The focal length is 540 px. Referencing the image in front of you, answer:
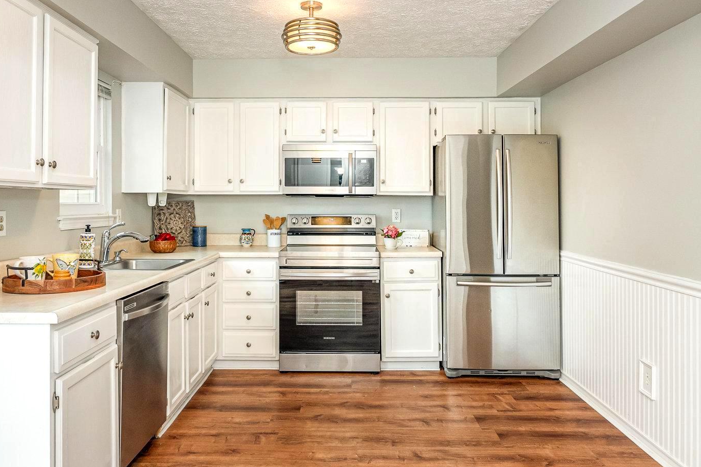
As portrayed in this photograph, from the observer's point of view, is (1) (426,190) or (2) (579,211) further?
(1) (426,190)

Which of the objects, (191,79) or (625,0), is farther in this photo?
(191,79)

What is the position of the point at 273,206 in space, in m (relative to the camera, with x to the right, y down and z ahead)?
(-0.70, -0.25, 4.88)

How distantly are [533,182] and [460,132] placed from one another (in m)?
0.81

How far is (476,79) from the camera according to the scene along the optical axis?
4.49 metres

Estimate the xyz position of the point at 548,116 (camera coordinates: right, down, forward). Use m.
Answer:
(1.59, -0.95, 4.37)

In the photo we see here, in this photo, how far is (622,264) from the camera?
3245 millimetres

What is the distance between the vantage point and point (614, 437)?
125 inches

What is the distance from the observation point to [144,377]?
2.69 metres

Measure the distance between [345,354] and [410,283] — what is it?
2.37 feet

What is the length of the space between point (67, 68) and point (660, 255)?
3046 millimetres

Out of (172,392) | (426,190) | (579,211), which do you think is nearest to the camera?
(172,392)

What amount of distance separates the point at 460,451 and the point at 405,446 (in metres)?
0.28

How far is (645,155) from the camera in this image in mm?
2959

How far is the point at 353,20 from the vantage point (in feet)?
11.4

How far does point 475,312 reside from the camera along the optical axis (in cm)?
413

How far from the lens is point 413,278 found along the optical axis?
4.24m

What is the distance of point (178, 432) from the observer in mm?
3106

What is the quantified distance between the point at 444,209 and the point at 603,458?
1.92 meters

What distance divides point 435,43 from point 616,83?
1343 millimetres

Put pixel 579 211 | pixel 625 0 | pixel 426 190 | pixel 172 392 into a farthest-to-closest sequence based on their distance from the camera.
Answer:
1. pixel 426 190
2. pixel 579 211
3. pixel 172 392
4. pixel 625 0

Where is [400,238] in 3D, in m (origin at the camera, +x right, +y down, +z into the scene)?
(0.42, 0.03, 4.71)

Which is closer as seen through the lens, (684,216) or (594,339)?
(684,216)
